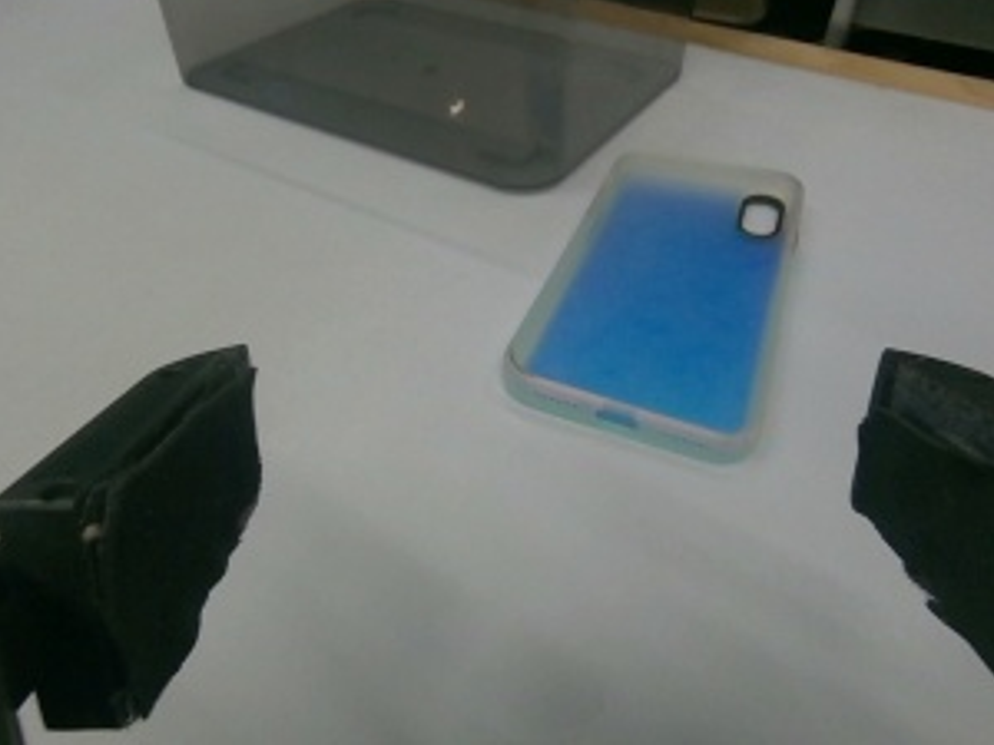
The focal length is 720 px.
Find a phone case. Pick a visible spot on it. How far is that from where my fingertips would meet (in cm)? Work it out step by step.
Where the fingertips would meet: at (539, 388), depth ≈ 11.2 cm
Phone case: at (641, 339), depth ≈ 22.7 cm
Forward = object depth − fingertip depth = 22.7 − 11.2 = 11.5 cm
Right of the fingertips ≈ 4.1 cm
Down from the fingertips ≈ -0.9 cm
Total distance = √(forward² + right² + down²) = √(11.5² + 4.1² + (-0.9)²) = 12.2 cm
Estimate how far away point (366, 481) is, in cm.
18.9
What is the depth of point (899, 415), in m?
0.083
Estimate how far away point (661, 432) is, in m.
0.201
